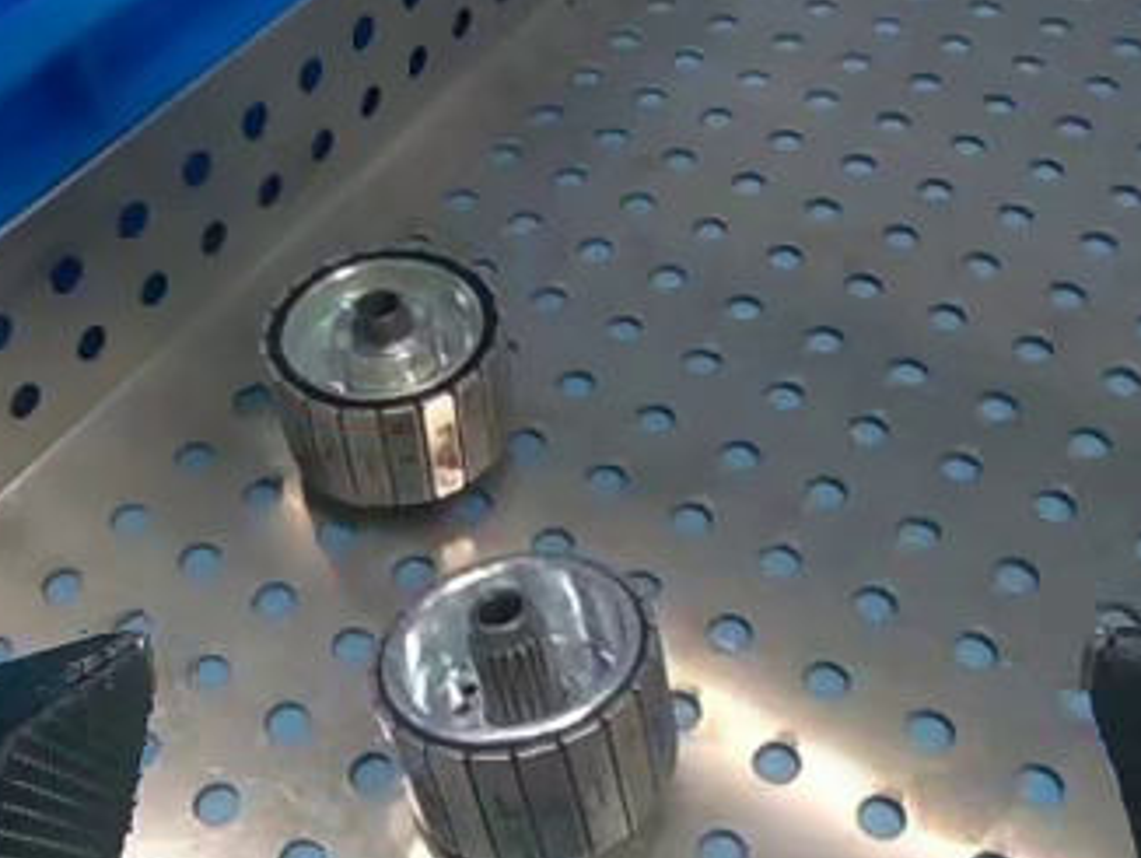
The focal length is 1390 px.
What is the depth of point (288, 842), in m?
0.21
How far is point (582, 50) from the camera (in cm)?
34.2
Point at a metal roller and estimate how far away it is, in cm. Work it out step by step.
Location: (523, 677)
Edge pixels: (477, 565), (587, 857)
Span in the image = sqrt((587 - 477)^2 + (857 - 565)^2) = 312 px
True span ≈ 4.6 cm
Distance = focal length * true span / span in the image = 1390 * 4.6 / 312 = 20.5 cm
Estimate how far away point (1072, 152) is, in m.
0.30
